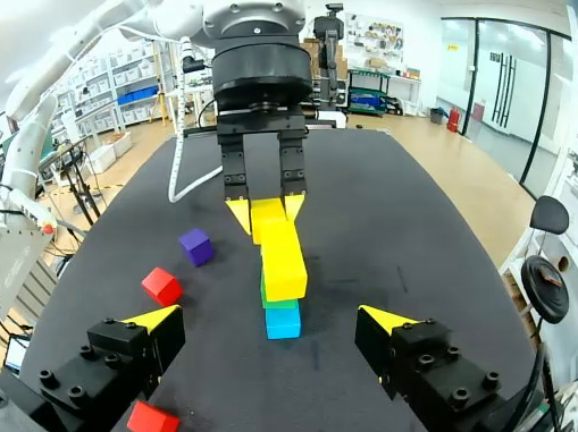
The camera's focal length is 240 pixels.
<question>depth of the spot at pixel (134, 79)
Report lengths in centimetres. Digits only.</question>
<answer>310.4</answer>
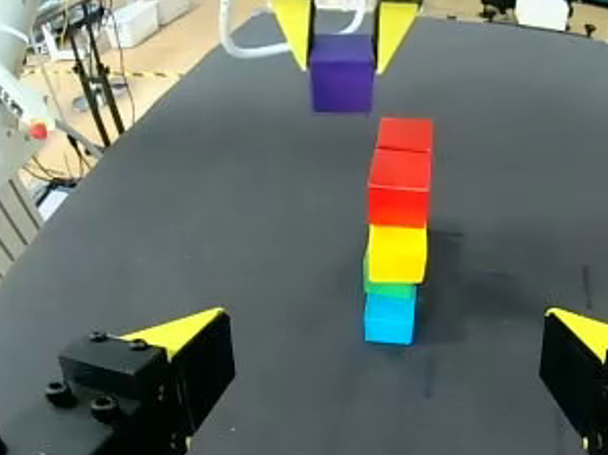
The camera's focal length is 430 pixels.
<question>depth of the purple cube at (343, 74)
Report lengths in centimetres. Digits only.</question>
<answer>19.3</answer>
